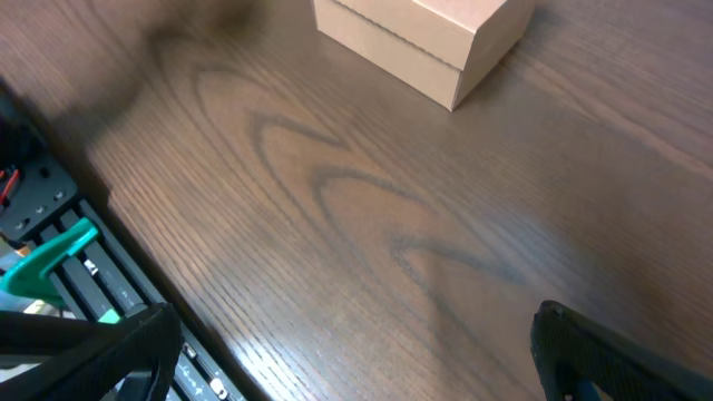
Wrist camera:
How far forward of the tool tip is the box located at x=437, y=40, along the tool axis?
0.26 metres forward.
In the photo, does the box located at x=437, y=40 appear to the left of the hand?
No.
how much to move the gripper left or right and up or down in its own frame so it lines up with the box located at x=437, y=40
0.07 metres right and 0.07 metres up.
